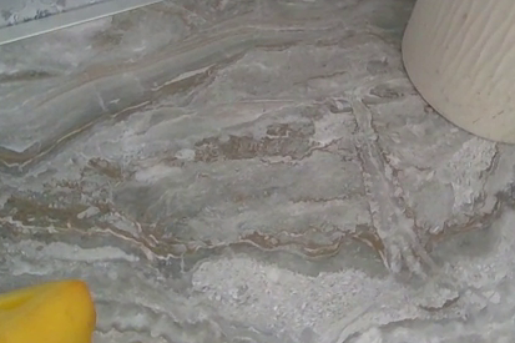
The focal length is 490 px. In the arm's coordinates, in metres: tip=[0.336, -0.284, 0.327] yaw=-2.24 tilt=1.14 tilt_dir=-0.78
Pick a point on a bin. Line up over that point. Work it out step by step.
Bin: pixel (510, 35)
Spot straight below the gripper: below the picture
Offset right in the picture ≈ 0.195 m
Offset up in the picture ≈ 0.297 m
Picture right, in the arm's axes = (cos(yaw), sin(yaw)) = (cos(-2.24), sin(-2.24)) = (-0.620, -0.784)
Picture up, in the arm's axes = (-sin(yaw), cos(yaw)) = (0.784, -0.620)
Move = offset right · picture right + offset up · picture up = 0.195 · (-0.620, -0.784) + 0.297 · (0.784, -0.620) = (0.112, -0.337) m
Target = tip + move = (0.336, -0.284) + (0.112, -0.337) = (0.448, -0.621) m
Distance to move = √(0.112² + (-0.337)²) = 0.355 m
Lined up to begin with (within 0.02 m)? 0.355 ≥ 0.02, so no
